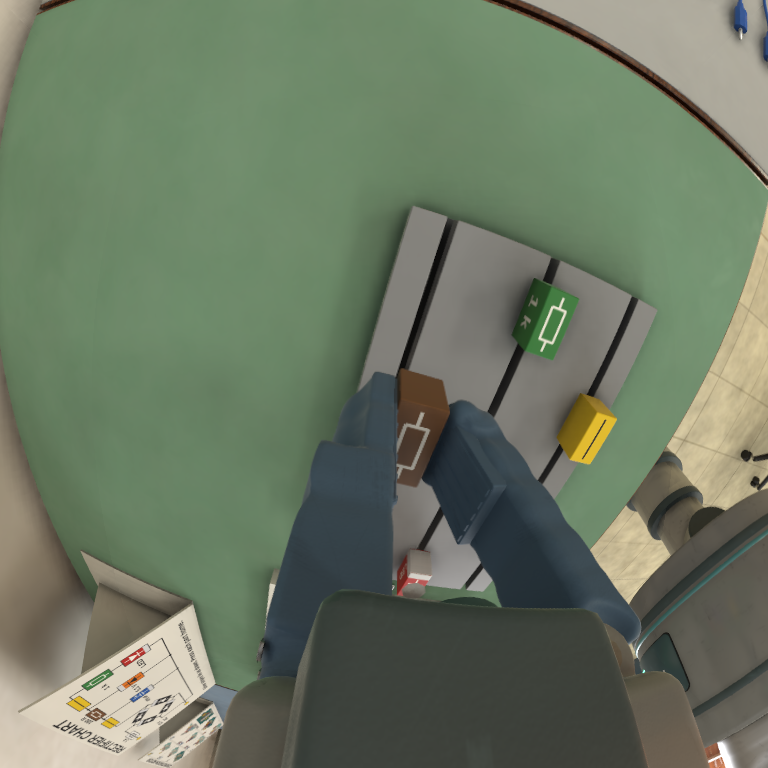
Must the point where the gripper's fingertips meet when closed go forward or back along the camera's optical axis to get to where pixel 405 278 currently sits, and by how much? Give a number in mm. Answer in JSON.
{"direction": "forward", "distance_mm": 42}

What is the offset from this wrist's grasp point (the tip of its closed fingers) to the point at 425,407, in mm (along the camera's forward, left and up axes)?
(-26, -12, 3)

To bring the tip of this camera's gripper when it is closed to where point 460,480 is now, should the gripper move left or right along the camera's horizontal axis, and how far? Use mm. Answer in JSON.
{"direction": "right", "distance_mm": 23}

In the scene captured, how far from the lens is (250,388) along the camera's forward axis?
0.247 meters

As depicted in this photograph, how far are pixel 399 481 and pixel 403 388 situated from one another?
3.7cm

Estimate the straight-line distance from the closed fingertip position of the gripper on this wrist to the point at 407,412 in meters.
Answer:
0.026

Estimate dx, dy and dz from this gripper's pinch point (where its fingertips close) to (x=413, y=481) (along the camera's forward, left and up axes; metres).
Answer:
(-0.012, -0.009, -0.026)

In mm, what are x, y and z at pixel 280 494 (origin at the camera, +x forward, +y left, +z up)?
(289, 85, -91)

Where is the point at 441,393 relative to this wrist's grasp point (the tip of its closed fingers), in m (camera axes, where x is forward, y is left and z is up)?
(-0.015, -0.019, 0.008)

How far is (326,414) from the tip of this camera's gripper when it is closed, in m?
0.112

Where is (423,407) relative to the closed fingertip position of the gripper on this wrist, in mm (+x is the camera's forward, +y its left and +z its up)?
(-26, -11, 3)

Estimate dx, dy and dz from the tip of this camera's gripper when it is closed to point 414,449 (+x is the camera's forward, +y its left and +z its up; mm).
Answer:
(-19, -9, -12)

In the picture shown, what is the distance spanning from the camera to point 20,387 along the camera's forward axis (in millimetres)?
258

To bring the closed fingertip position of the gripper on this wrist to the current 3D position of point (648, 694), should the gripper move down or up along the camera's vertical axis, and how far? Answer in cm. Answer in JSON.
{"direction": "down", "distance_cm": 4.3}

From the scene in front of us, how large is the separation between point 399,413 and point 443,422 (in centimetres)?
1.6

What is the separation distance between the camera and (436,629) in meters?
0.027

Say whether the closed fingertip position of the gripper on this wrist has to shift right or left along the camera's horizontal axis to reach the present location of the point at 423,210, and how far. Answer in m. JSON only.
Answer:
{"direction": "right", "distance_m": 0.019}

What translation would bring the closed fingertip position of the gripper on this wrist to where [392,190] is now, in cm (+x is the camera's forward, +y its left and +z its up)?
(3.9, -0.3, 12.0)

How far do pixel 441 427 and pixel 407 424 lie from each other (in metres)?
0.012

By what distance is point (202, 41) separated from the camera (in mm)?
142
